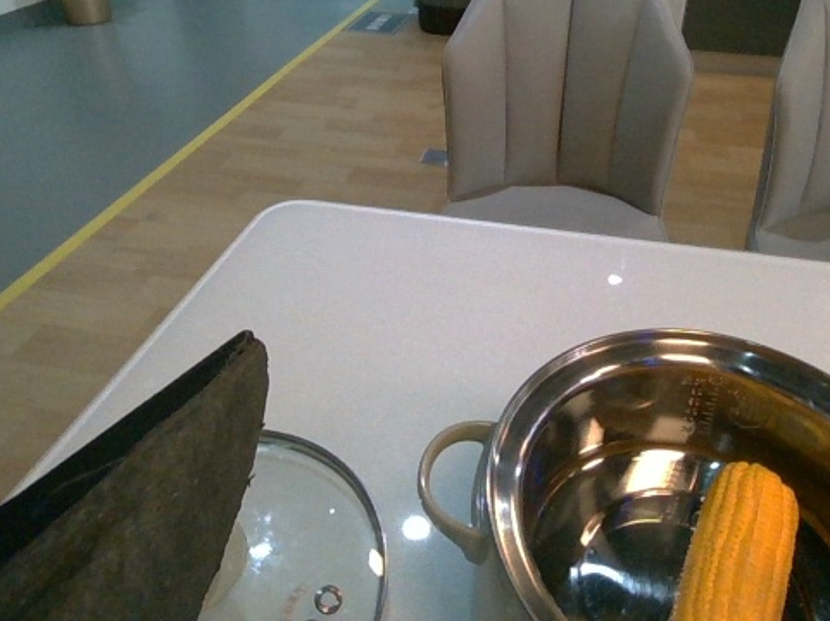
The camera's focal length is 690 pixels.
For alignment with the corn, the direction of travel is right.
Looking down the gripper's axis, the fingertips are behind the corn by 9.8 cm.
